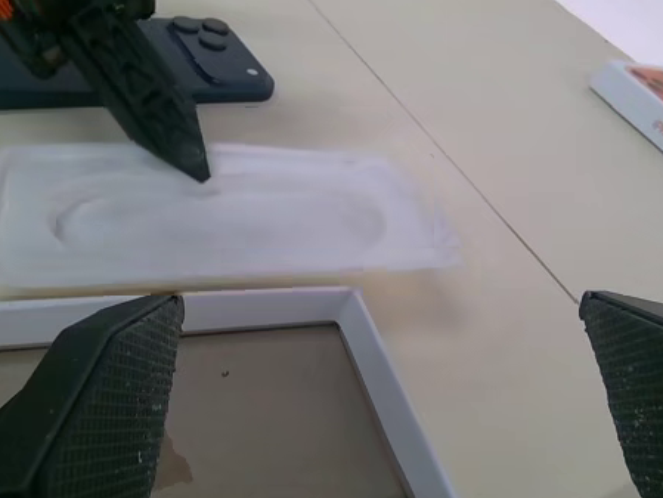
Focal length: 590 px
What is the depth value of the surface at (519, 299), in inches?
11.5in

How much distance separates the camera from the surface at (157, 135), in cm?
24.4cm

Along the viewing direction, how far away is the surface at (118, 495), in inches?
2.8in

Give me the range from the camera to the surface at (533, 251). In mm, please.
328mm

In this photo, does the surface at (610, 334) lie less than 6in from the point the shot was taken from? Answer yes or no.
Yes

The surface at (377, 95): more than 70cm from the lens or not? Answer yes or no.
No

